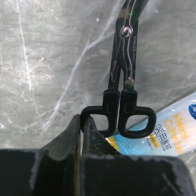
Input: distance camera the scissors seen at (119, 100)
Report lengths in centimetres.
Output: Around 13.5 centimetres.
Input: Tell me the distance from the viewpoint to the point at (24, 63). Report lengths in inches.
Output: Around 6.5 inches.
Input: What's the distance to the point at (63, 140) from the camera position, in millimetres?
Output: Around 90 millimetres.
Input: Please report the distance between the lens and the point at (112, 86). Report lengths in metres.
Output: Around 0.130 metres.
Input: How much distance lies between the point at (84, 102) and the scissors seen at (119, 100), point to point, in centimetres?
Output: Around 6.3 centimetres.
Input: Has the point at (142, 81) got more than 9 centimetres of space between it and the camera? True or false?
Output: True.
